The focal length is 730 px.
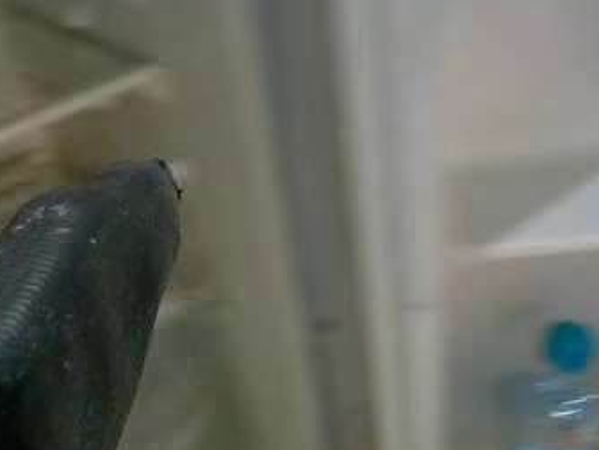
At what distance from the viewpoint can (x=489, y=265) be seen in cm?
33.5

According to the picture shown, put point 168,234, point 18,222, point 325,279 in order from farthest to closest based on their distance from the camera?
point 325,279
point 168,234
point 18,222

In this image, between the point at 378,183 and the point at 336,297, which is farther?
the point at 336,297

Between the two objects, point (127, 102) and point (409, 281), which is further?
point (127, 102)

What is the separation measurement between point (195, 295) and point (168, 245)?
44.3cm

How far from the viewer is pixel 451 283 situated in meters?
0.333

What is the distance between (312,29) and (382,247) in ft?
0.397

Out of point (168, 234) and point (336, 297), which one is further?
point (336, 297)

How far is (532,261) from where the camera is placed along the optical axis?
33.5 centimetres

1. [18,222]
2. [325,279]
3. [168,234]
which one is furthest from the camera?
[325,279]

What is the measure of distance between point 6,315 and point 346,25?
0.876 feet

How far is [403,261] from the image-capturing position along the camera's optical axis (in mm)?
324

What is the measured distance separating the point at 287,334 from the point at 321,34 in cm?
24.1

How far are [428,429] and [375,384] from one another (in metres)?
0.080

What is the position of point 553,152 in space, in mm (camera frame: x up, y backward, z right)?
(37, -363, 130)

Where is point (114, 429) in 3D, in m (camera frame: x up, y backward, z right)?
(-0.022, -0.083, -0.020)

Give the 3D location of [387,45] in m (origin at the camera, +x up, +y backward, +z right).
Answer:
(0.065, -0.257, 0.032)

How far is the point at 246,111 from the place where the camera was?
0.392 metres

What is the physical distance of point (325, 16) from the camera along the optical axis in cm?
32.0

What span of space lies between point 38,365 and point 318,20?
0.281 meters

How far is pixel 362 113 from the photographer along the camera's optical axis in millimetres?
330

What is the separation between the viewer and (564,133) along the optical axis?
14.11 inches

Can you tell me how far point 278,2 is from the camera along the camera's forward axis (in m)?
0.332
